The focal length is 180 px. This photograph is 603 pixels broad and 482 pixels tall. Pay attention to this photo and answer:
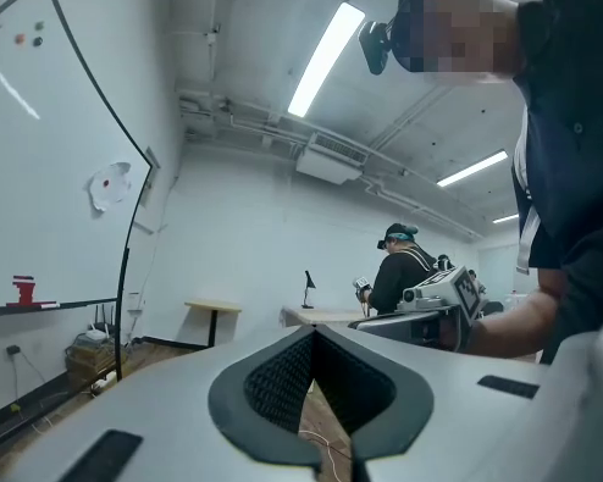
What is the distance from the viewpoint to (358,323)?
17.4cm

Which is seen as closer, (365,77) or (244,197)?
(365,77)

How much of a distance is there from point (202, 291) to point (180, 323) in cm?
54.0

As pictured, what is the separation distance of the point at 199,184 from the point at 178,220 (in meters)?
0.603

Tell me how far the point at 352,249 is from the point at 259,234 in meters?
1.607

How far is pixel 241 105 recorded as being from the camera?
79.58 inches

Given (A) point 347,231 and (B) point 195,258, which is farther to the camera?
(A) point 347,231

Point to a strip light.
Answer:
[325,56]

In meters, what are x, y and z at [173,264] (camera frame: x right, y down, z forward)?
(-1.703, 0.323, 2.210)

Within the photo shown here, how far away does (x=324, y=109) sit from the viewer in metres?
2.171

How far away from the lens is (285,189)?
293.9 cm

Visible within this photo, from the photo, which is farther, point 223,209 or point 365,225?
point 365,225

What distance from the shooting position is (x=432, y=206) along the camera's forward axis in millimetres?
3685

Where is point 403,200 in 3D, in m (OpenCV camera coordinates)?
(1.956, -0.767, 3.188)

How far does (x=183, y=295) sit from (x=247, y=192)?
1.729 metres

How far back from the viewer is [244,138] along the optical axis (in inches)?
105.93

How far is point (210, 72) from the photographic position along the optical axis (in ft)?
4.853

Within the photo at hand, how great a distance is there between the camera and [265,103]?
2018 mm
